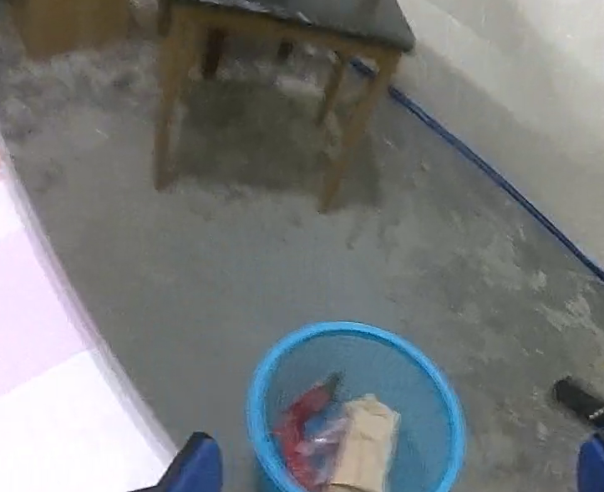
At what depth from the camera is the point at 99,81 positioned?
1155mm

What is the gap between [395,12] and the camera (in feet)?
2.731

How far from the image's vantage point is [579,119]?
108.7cm

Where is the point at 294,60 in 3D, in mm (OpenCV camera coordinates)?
(-37, -539, 1436)

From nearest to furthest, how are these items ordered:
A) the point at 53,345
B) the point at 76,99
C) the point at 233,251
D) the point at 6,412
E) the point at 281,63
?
1. the point at 6,412
2. the point at 53,345
3. the point at 233,251
4. the point at 76,99
5. the point at 281,63

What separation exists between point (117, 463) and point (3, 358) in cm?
8.1

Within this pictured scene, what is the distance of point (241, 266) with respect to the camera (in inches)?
35.50

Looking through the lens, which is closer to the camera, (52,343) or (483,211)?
(52,343)

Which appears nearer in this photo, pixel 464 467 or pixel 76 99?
pixel 464 467

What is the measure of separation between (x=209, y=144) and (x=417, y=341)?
60.2 cm

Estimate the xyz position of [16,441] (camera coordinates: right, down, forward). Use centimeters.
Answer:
(-13.8, 8.4, 20.2)

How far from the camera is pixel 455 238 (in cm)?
111.1

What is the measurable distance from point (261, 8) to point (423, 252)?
597 mm

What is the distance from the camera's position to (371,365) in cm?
62.9

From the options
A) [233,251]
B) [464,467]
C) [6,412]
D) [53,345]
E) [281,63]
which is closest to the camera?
[6,412]

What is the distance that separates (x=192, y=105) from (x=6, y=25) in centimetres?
71.4

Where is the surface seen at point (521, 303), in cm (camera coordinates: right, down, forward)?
(47.5, 11.9, 103.9)

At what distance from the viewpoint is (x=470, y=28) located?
1.201 metres

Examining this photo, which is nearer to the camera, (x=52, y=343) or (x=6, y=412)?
(x=6, y=412)

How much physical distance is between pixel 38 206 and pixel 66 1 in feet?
1.938

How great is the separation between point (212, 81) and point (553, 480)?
3.879 ft

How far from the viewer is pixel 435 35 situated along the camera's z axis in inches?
50.48

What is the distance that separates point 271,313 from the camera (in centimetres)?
85.3
